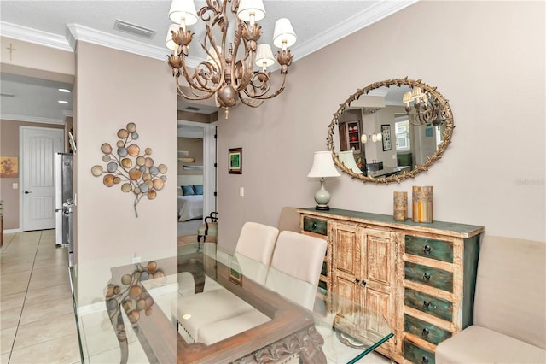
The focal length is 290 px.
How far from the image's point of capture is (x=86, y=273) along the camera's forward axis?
2074 millimetres

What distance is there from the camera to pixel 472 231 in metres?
1.68

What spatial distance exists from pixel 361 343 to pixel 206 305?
1.01 m

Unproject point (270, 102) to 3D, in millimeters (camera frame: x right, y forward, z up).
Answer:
(-39, 3699, 1030)

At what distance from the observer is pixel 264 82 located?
208cm

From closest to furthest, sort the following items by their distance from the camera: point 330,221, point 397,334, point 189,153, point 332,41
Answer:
point 397,334 < point 330,221 < point 332,41 < point 189,153

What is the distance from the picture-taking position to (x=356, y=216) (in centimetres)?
226

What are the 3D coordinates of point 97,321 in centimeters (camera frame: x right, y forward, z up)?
(-90, 147, -71)

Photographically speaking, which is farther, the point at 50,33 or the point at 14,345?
the point at 50,33

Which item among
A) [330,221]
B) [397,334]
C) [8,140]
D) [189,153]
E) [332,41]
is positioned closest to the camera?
[397,334]

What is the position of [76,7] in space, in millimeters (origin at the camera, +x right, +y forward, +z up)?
(-1681, 2449, 1491)

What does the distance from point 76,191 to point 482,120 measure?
11.8ft

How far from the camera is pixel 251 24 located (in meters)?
1.66

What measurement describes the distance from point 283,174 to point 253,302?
6.52ft

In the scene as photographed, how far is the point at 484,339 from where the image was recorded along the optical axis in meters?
1.55

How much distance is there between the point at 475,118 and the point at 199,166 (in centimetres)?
874

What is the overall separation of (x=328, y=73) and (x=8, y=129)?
24.6ft

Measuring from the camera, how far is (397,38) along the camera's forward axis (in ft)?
7.60

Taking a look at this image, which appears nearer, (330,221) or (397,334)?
(397,334)

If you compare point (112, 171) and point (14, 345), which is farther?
point (112, 171)

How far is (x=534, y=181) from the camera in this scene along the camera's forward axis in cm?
167

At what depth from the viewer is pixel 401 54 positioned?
7.50 feet

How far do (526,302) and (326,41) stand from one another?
258 cm
